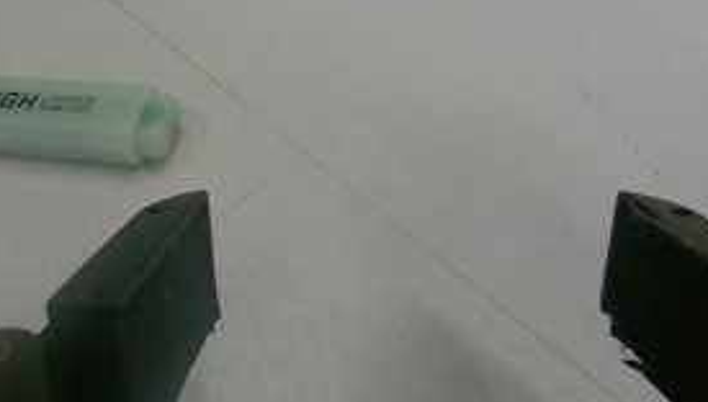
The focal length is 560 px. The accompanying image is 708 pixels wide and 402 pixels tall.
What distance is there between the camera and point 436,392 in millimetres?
131

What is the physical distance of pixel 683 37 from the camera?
20.9 cm

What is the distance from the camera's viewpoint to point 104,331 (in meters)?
0.06

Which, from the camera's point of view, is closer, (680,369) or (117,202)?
(680,369)

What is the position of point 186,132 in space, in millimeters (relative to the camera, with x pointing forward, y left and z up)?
(176, 52, 21)

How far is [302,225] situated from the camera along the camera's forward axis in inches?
6.18

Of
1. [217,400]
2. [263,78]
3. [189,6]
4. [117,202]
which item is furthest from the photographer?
[189,6]

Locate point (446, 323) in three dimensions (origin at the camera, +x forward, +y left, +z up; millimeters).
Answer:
(141, -23, -31)

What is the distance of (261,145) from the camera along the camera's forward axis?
0.17m

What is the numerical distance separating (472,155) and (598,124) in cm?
4.5

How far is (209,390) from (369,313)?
4.2 cm

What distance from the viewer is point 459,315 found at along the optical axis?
0.466 ft

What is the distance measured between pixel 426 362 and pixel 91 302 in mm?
89

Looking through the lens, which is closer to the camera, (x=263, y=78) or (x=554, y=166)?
(x=554, y=166)

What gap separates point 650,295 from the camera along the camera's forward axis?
86mm

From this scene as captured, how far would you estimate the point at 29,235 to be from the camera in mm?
154

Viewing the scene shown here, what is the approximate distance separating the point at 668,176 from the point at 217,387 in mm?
143

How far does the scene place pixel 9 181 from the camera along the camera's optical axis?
6.46 inches

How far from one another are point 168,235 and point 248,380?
0.06 meters

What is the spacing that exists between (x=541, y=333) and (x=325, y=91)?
10.2cm

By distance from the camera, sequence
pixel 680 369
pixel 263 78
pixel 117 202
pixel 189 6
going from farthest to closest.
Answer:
pixel 189 6 → pixel 263 78 → pixel 117 202 → pixel 680 369

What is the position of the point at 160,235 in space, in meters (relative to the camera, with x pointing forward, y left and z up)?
(0.080, 0.027, -0.005)

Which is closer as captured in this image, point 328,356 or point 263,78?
point 328,356
